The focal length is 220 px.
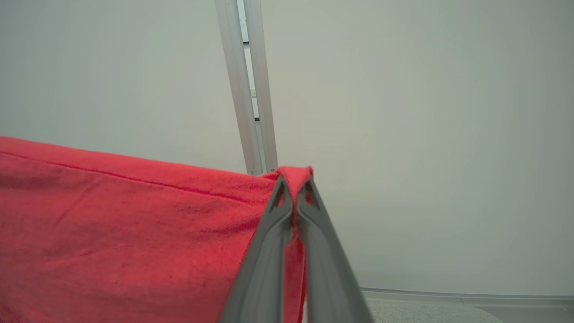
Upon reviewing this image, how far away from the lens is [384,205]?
22.05 inches

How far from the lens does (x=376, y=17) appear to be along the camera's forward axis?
1.284 ft

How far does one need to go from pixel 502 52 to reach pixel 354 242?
0.537 metres

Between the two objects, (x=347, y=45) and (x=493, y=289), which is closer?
(x=347, y=45)

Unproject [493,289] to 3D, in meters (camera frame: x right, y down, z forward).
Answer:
(0.633, 0.394, 0.635)

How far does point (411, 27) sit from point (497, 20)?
0.488ft

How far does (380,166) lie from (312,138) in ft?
0.564

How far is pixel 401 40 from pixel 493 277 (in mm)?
735

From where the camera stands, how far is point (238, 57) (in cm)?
45.0

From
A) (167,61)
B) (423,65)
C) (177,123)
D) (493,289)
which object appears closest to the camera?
(423,65)

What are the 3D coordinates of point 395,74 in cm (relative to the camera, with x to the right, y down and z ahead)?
(21.5, -16.8, 42.8)

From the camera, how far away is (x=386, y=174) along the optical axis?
0.522 meters

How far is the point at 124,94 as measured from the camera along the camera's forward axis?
0.511 metres

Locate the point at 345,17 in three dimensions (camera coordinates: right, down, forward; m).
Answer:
(0.110, -0.261, 0.398)

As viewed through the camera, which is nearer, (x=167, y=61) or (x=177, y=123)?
(x=167, y=61)

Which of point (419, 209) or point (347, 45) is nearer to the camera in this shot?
point (347, 45)

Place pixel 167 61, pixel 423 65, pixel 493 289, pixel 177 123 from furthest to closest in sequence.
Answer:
pixel 493 289, pixel 177 123, pixel 167 61, pixel 423 65

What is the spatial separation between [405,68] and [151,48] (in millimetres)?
524

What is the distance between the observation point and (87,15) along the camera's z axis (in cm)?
45.2

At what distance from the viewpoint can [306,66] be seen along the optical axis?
1.447 ft

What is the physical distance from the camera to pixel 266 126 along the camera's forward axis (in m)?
0.505

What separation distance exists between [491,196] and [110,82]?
0.948m

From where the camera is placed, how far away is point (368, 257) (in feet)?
2.100
